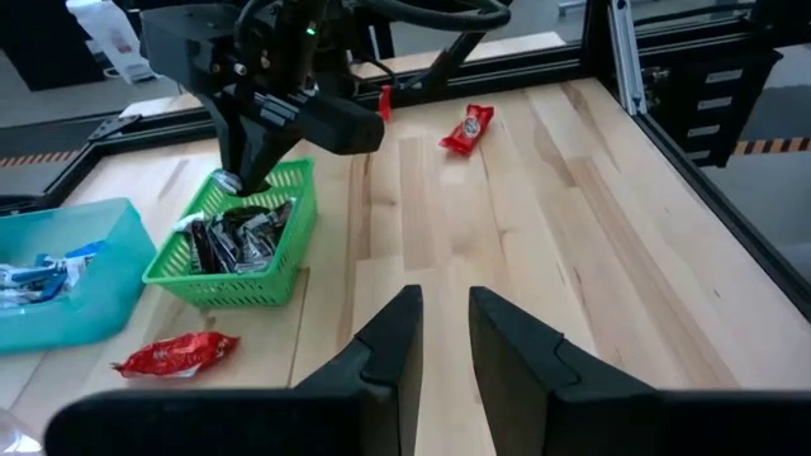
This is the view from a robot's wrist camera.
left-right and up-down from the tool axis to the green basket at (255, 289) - left: 13.4 centimeters, down: 10.0 centimeters
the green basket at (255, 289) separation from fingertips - 25.7 centimeters
